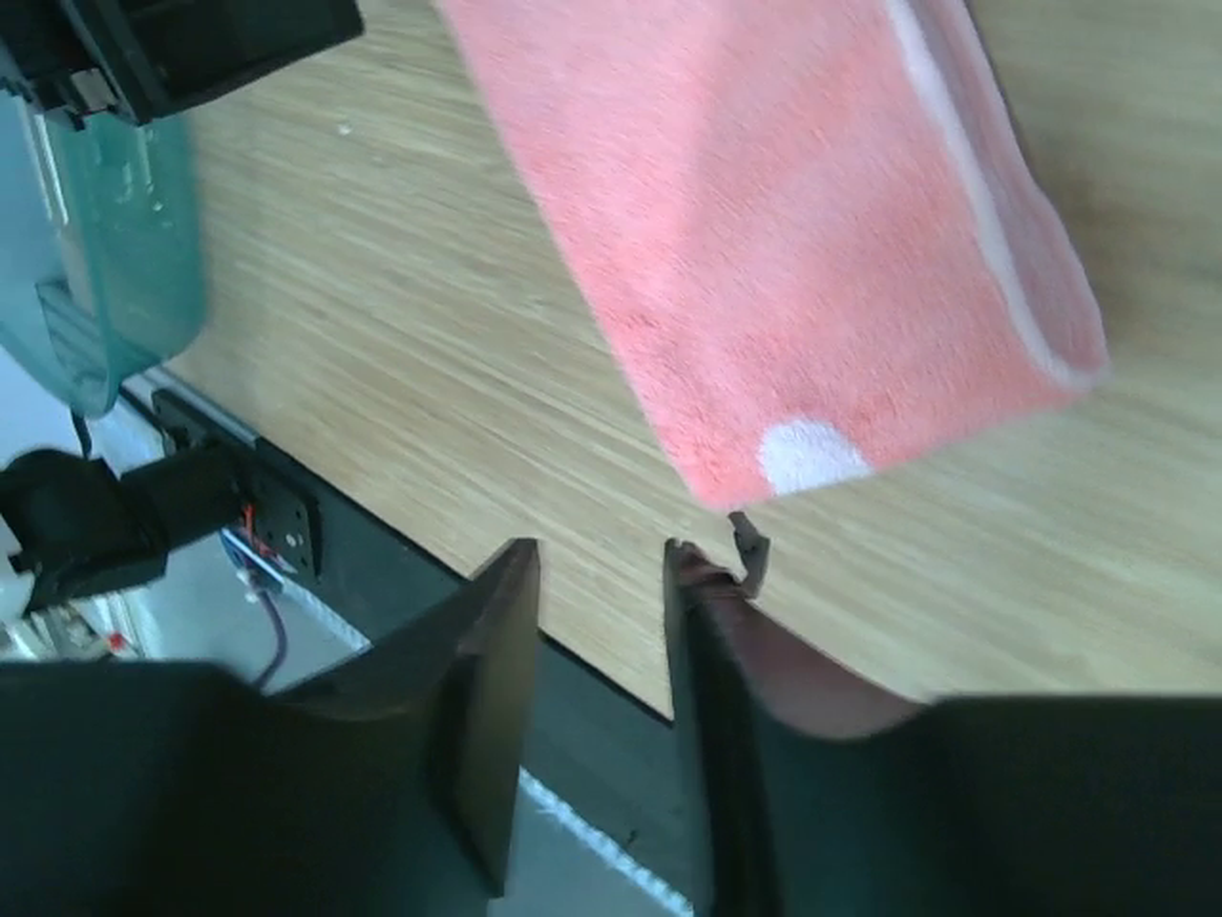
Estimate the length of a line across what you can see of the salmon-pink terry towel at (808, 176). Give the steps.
Actual span ≈ 13.1 cm
Edges: (577, 280), (997, 92)
Span in the image = √((997 − 577)² + (280 − 92)²) = 460 px
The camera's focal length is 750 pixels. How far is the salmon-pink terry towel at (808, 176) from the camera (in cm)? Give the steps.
Distance = focal length × actual span / span in the image = 750 × 13.1 / 460 = 21.4 cm
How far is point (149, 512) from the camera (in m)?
0.472
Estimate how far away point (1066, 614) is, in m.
0.216
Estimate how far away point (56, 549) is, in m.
0.415
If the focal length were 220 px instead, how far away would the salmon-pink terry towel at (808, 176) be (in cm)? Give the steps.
Distance = focal length × actual span / span in the image = 220 × 13.1 / 460 = 6.3 cm
